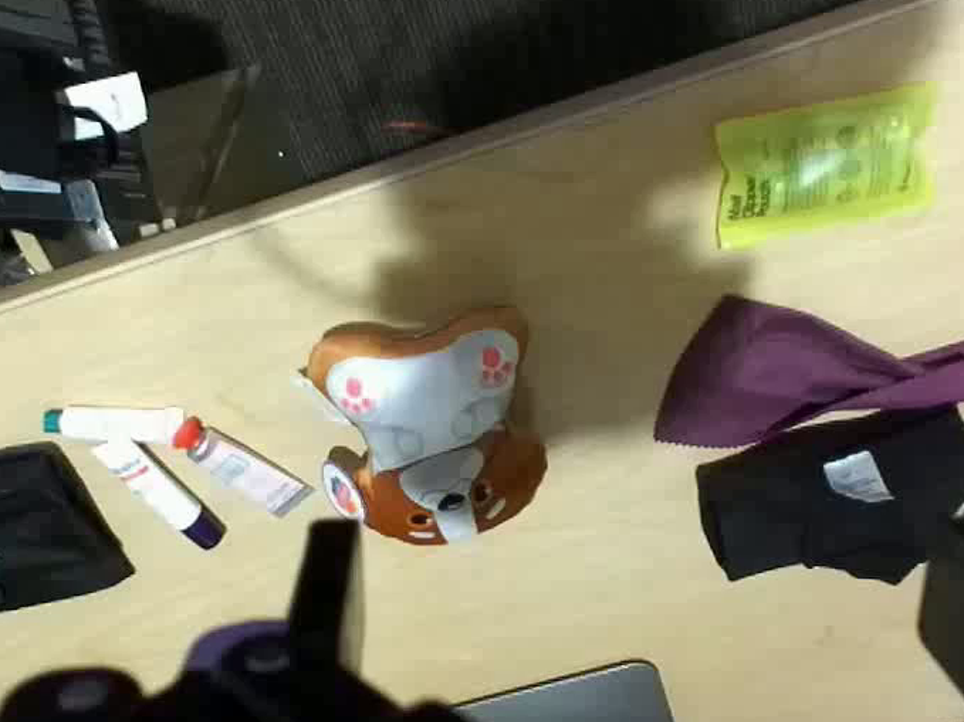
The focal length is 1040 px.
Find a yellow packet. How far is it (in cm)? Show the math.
Position in the image: (825, 165)
Opposite edges: (721, 186), (924, 145)
Apparent size = √((924 − 721)² + (186 − 145)²) = 207 px
True size ≈ 9.0 cm
Distance from the camera = focal length × true size / apparent size = 1040 × 9.0 / 207 = 45.2 cm
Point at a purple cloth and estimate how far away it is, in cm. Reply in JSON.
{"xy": [804, 370], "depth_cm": 52.5}
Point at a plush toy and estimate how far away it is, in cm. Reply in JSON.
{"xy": [435, 427], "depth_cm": 48.6}
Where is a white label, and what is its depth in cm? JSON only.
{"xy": [858, 478], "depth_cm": 52.9}
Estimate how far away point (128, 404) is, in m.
0.542
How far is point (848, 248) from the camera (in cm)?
50.6
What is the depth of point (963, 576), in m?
0.150
